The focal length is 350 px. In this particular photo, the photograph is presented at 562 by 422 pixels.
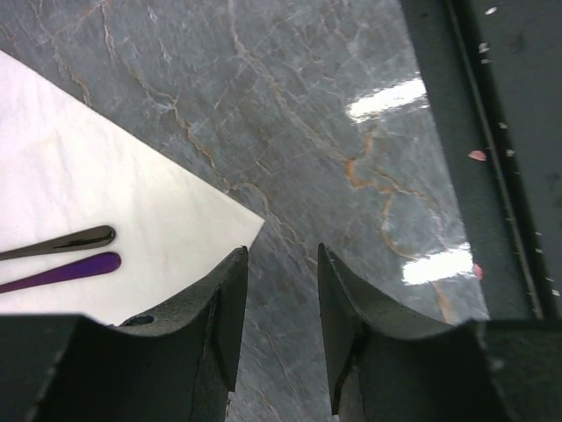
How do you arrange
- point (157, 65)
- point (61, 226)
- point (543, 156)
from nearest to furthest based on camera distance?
point (543, 156), point (157, 65), point (61, 226)

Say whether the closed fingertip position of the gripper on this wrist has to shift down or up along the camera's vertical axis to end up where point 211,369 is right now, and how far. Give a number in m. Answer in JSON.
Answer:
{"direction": "down", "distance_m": 0.017}

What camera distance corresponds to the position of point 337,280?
0.107m

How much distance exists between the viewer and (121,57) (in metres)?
0.181

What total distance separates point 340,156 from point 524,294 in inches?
3.94

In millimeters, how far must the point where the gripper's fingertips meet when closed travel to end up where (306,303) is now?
34

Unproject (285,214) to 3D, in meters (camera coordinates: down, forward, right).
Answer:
(0.001, 0.166, 0.000)

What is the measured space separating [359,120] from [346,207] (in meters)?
0.040

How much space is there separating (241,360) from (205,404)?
111 mm

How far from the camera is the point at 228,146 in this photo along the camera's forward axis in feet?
0.559

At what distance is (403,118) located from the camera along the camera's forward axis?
0.149m

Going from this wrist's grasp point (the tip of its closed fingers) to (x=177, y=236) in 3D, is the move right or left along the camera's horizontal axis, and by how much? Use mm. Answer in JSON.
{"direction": "left", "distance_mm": 55}

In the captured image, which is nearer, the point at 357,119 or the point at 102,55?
the point at 357,119

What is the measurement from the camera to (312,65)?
0.157m

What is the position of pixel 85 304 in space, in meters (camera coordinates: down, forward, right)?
(0.054, 0.199, -0.117)

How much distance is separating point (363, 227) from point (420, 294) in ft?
0.128

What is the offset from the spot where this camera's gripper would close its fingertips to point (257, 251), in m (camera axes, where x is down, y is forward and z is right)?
(0.001, 0.022, -0.012)

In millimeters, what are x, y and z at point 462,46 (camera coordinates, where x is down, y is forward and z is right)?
(-69, 142, 73)

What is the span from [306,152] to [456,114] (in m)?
0.067

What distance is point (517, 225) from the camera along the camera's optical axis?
14.5 centimetres

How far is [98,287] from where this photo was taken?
0.195 m

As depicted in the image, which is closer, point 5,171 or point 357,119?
point 357,119

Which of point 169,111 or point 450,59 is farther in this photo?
point 169,111

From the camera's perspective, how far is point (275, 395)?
177 mm

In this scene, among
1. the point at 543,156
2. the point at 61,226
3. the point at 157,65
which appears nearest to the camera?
the point at 543,156

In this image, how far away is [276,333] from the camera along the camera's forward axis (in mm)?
173

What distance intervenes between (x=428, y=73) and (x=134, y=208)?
6.26 inches
